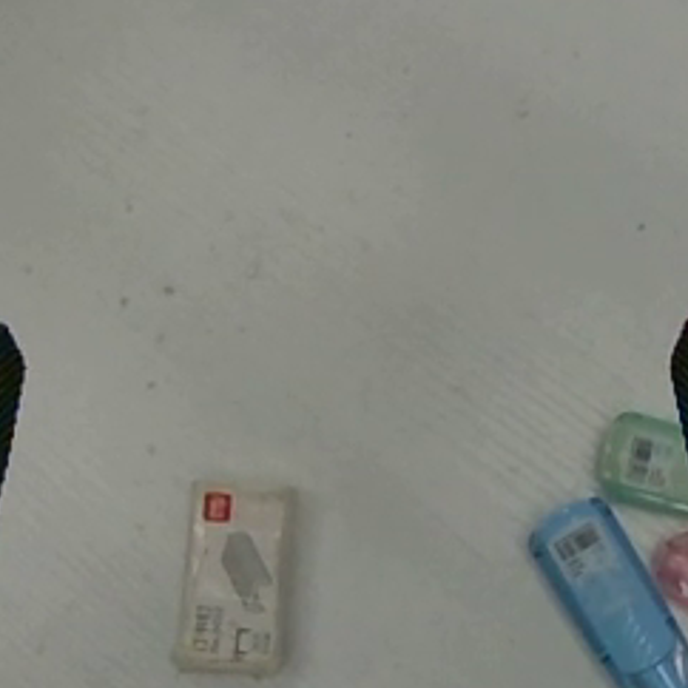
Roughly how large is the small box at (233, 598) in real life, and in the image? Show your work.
Physical size ≈ 5.3 cm
Opposite edges: (227, 673), (244, 486)
Size in the image = √((244 - 227)² + (673 - 486)²) = 188 px
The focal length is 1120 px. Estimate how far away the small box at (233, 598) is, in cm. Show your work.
Distance from the camera = focal length × physical size / size in the image = 1120 × 5.3 / 188 = 31.6 cm
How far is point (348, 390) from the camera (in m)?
0.358
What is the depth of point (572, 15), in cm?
39.2
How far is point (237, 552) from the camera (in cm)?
33.3
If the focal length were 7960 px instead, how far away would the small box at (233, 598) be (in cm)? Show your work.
Distance from the camera = focal length × physical size / size in the image = 7960 × 5.3 / 188 = 224.4 cm
